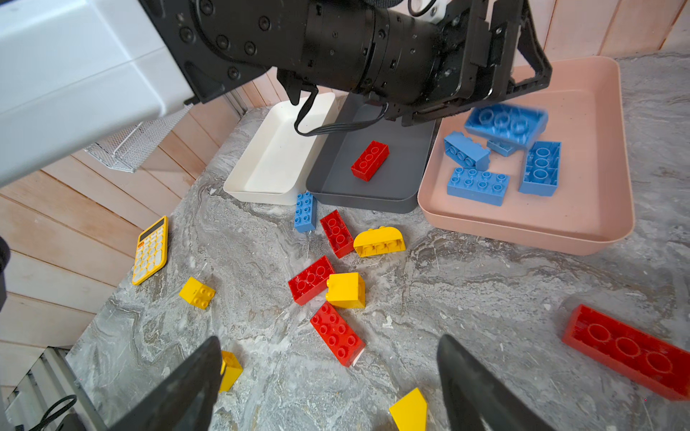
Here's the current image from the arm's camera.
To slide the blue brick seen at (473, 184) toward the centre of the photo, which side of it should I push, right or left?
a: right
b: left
a
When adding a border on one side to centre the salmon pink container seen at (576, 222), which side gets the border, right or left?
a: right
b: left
a
